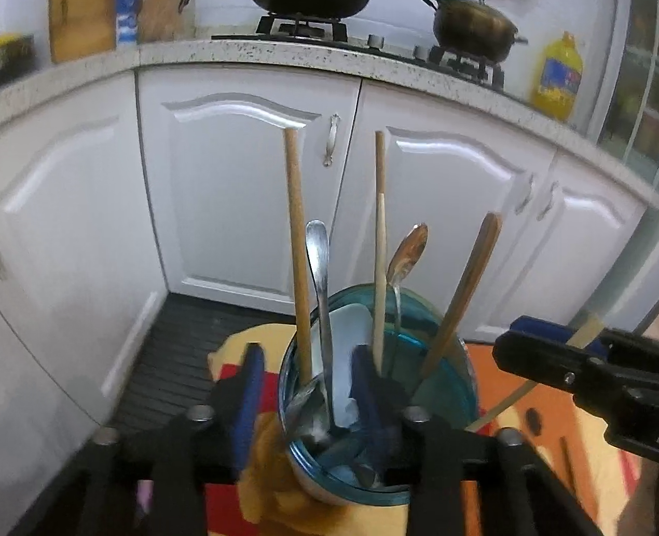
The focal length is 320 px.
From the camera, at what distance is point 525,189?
0.608m

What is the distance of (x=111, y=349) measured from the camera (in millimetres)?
599

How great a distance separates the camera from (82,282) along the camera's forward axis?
46.8cm

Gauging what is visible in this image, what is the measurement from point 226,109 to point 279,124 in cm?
11.1

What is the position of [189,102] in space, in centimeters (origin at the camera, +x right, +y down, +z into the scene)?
(-27.1, -33.3, 53.0)

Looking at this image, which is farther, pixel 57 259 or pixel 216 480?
pixel 57 259

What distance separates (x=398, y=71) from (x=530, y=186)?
0.386m

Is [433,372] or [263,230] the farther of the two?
[263,230]

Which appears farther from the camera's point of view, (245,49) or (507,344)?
(245,49)

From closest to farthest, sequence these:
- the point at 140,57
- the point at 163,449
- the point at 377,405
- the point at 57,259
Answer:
the point at 163,449 < the point at 377,405 < the point at 57,259 < the point at 140,57

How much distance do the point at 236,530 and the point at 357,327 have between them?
186mm

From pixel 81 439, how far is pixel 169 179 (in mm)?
624

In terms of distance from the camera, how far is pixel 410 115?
541mm

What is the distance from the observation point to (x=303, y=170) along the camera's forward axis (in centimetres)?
63.2

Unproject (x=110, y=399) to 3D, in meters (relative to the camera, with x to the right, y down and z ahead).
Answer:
(-0.522, 0.315, 0.588)

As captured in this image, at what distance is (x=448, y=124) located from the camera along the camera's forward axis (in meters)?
0.543

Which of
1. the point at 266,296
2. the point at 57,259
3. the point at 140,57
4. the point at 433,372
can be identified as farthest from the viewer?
the point at 266,296

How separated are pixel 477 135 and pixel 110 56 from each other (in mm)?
690

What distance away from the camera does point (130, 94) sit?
1.595ft

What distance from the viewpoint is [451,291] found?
828 mm

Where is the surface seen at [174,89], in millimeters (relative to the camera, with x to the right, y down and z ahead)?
(-300, -360, 509)

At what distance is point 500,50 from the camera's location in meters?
0.602

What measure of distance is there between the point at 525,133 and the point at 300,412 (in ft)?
2.164
